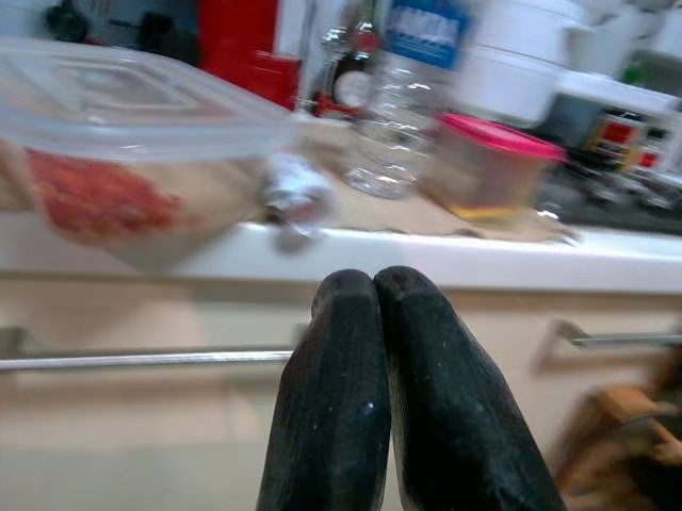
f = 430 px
Input: Camera distance of the drawer handle seen at (139,360)? Reply in plain English.
Output: The drawer handle seen at (139,360) lies at roughly 25 cm from the camera.
Input: Depth reading at point (104,285)? Reply in plain English.
Output: From the viewpoint of this photo, point (104,285) is 24 cm away.
Input: What is the direct line distance between the drawer handle seen at (139,360) and point (571,361)? Reply in plain English.
Output: From the drawer handle seen at (139,360) to point (571,361) it is 39 cm.
Input: Can you see whether point (123,332) or point (464,351) is farther from the camera? Reply in plain English.
Output: Between point (123,332) and point (464,351), the one lying at greater depth is point (123,332).
Input: Which is closer: point (470,242), point (571,361)? Reply in plain English.
Output: For point (470,242) versus point (571,361), closer to the camera is point (470,242).
